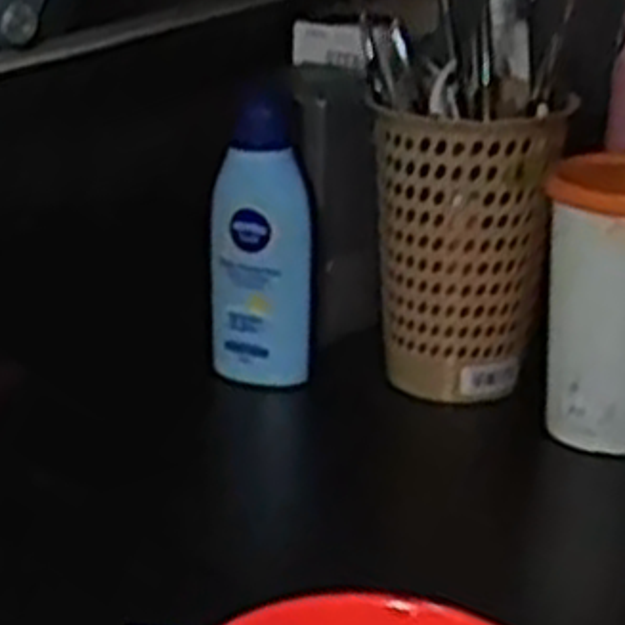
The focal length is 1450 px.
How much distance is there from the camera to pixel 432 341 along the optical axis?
712 millimetres

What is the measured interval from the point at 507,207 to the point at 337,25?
16.9 centimetres

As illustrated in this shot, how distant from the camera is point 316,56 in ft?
2.638

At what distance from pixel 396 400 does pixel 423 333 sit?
42 millimetres

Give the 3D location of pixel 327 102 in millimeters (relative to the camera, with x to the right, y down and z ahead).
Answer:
(7, -105, 738)

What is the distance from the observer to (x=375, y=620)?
1.491 feet

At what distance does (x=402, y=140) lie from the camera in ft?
2.239

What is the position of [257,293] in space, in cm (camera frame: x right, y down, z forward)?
(-2.8, -0.9, 72.3)

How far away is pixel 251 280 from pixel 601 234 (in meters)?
0.179

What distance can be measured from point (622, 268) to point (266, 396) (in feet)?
0.643

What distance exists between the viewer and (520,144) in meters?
0.667

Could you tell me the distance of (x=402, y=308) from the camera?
28.02 inches

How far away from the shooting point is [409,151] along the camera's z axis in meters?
0.681

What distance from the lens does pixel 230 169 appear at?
2.320 feet

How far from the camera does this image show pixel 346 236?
0.760 m

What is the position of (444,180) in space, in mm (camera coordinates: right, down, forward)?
(60, -60, 679)
